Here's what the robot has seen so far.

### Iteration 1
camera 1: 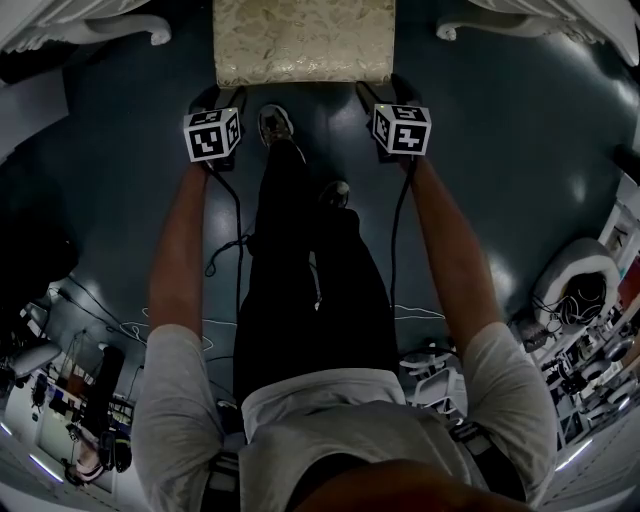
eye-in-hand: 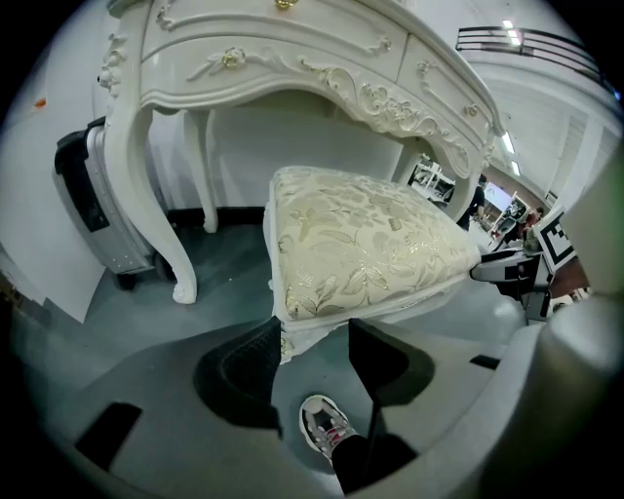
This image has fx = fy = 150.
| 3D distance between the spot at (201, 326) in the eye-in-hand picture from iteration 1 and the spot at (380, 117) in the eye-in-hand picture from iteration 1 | 68 centimeters |

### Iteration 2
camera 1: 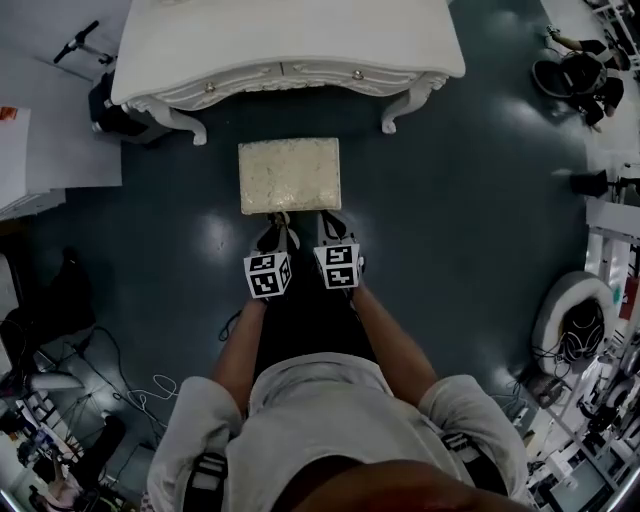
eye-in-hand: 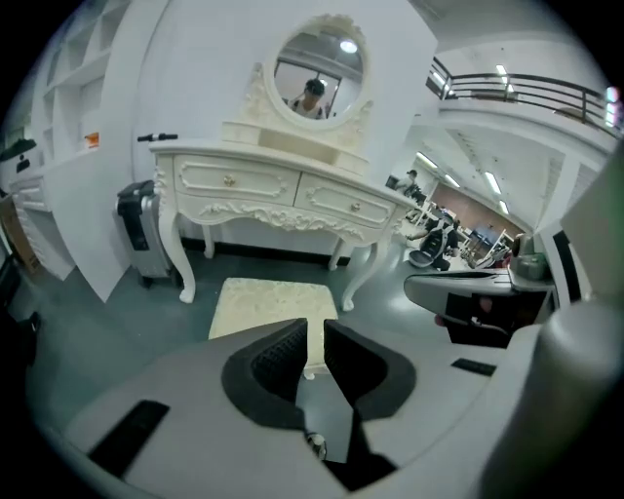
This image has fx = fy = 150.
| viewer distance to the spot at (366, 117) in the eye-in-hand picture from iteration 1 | 19 centimeters |
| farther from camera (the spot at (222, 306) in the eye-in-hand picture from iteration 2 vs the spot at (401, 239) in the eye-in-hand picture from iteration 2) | the spot at (401, 239) in the eye-in-hand picture from iteration 2 |
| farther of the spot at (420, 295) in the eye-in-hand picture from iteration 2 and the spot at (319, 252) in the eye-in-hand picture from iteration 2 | the spot at (319, 252) in the eye-in-hand picture from iteration 2 |
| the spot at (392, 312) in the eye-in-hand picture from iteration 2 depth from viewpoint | 106 centimeters |
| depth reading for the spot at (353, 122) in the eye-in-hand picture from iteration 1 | 43 centimeters |
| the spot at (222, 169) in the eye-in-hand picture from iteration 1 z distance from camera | 52 centimeters |
